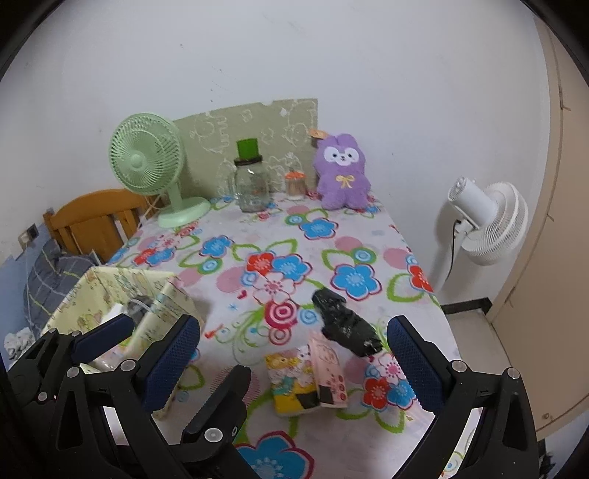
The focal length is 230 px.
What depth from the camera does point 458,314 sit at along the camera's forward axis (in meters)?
1.025

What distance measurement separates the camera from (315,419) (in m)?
0.182

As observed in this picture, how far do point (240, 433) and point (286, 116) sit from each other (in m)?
0.681

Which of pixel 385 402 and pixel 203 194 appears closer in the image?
pixel 385 402

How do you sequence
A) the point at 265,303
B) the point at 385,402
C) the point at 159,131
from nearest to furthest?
the point at 385,402
the point at 265,303
the point at 159,131

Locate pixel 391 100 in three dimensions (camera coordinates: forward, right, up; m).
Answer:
(0.498, 0.283, 0.436)

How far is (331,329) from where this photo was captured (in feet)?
0.824

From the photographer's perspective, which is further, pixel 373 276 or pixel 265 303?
pixel 373 276

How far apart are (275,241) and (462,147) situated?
0.694 m

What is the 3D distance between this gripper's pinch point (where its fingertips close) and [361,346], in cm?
13.9

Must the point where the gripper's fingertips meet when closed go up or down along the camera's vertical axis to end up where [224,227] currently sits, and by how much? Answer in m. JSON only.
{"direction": "up", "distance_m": 0.097}

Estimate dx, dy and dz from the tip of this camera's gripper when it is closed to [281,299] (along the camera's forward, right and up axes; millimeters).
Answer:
(194, -17, -31)

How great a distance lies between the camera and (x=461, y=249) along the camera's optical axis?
59.1cm

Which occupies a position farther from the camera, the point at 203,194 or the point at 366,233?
the point at 203,194

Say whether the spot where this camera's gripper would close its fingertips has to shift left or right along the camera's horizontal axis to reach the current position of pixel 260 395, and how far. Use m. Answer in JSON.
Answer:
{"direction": "left", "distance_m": 0.036}

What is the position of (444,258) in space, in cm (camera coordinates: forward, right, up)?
(80.6, 64.3, -2.5)

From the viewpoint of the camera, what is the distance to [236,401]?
8.4cm

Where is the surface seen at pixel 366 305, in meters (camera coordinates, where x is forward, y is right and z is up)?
(0.301, 0.104, -0.074)

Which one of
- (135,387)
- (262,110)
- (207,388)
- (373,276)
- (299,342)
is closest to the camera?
(135,387)

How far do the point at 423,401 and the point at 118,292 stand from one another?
37.4cm

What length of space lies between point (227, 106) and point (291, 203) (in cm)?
34.9

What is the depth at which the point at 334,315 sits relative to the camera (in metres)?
0.252

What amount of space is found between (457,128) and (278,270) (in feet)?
2.354

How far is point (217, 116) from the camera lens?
21.67 inches

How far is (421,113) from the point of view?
505mm

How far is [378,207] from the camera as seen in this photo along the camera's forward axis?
0.551 meters

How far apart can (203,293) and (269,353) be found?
158 millimetres
